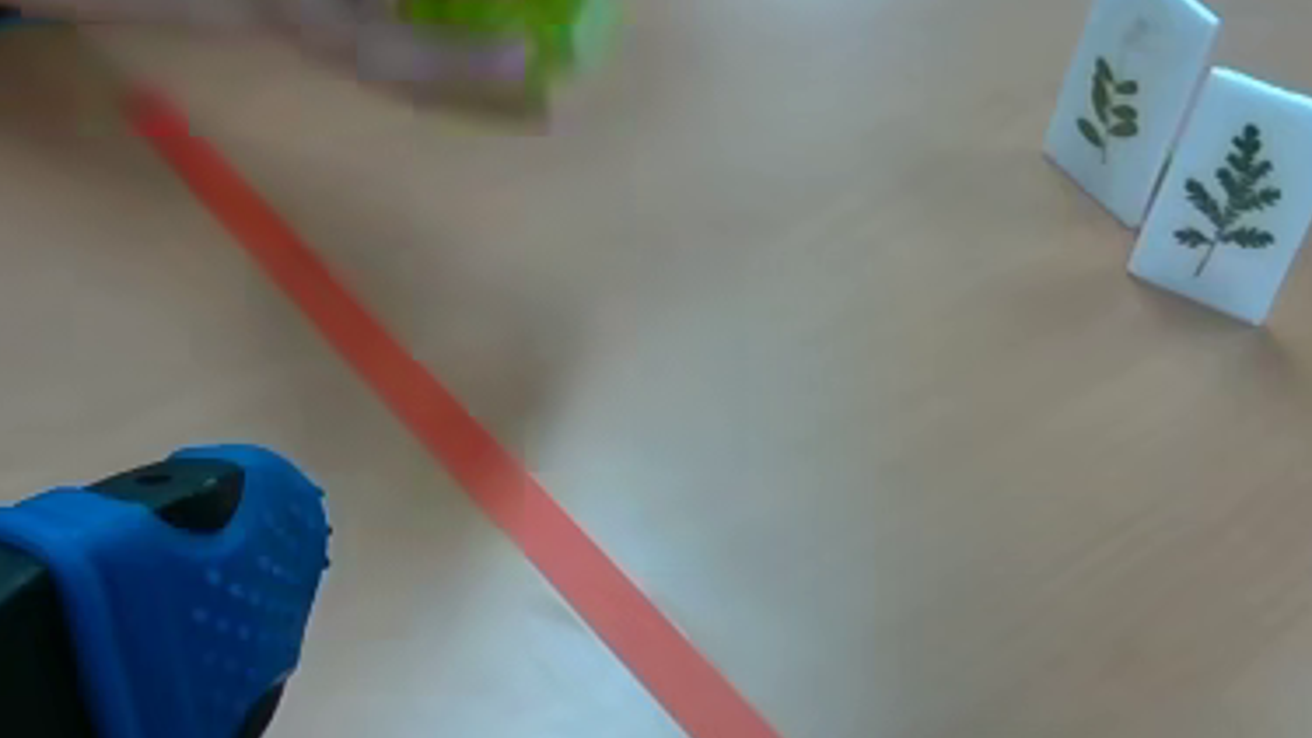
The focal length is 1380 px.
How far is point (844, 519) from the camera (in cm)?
43.7
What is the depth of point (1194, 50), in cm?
52.3
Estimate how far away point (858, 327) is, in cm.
50.4
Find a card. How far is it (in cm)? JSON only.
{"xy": [1257, 155], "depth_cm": 50.1}
